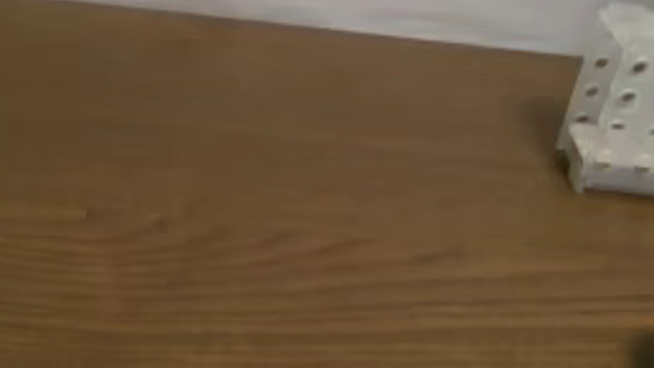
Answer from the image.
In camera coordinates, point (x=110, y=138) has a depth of 18.4 inches.
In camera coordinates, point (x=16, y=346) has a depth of 13.0 inches.
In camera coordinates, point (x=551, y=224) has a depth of 18.2 inches.
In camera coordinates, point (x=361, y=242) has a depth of 16.6 inches.
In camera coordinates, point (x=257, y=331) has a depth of 14.1 inches.
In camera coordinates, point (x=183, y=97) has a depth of 20.3 inches.
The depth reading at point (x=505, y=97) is 22.8 inches.
